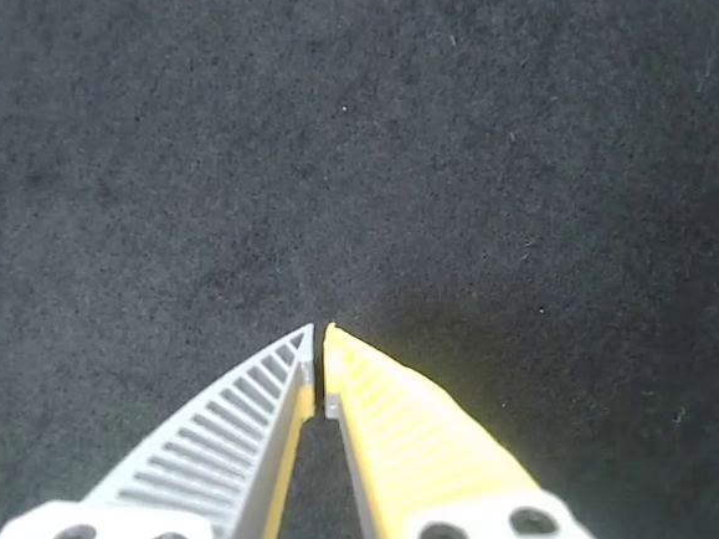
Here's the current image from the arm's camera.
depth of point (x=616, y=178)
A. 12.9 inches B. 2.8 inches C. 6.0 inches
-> C. 6.0 inches
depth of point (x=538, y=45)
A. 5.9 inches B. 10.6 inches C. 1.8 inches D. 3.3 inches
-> A. 5.9 inches
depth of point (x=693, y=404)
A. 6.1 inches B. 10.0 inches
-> A. 6.1 inches
